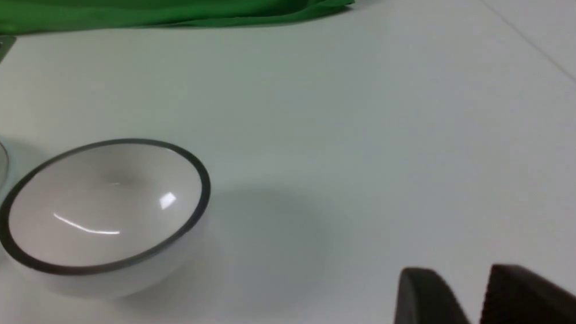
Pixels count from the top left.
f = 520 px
<question>What's the distance to pixel [403, 87] from the camera position? Report lengths in m. Format: JSON</question>
<answer>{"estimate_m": 0.492}</answer>
<question>closer to camera: pixel [527, 264] or pixel [257, 65]? Format: JSON</question>
<answer>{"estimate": "pixel [527, 264]"}</answer>
<question>Which one is more distant from the lens: pixel [170, 191] or pixel [385, 102]? Format: JSON</question>
<answer>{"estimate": "pixel [385, 102]"}</answer>
<question>between pixel [396, 7] and pixel [226, 311] which is further from camera
Format: JSON</question>
<answer>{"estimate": "pixel [396, 7]"}</answer>
<question>Distance, pixel [403, 87] to pixel [170, 191]? Report lengths in m. Format: JSON</question>
<answer>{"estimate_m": 0.265}</answer>
<question>Using depth, how far is pixel [527, 264] from pixel [396, 7]? Report lengths in m. Format: JSON</question>
<answer>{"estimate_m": 0.427}</answer>
<question>Next, the distance between pixel [257, 65] and pixel [385, 102]. Report lengths in m. Format: JSON</question>
<answer>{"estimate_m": 0.144}</answer>
